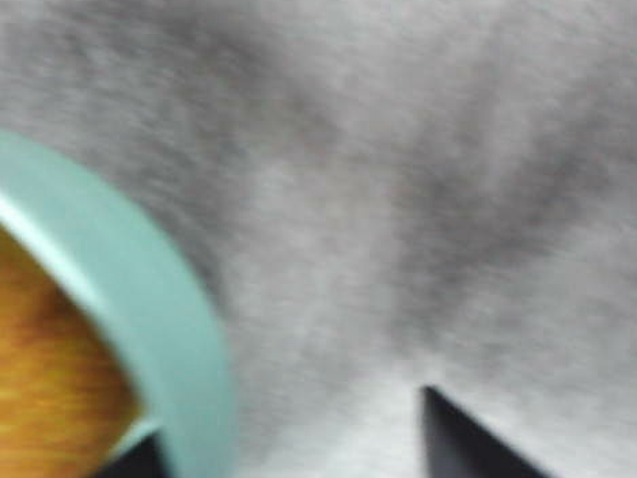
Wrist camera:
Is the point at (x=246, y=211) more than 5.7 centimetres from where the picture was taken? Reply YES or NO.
YES

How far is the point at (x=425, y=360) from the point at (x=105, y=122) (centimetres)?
8.7

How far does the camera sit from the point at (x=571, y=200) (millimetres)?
113

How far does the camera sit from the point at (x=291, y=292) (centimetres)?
13.4

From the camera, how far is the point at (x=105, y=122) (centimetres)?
13.6

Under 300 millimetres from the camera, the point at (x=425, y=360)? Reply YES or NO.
YES

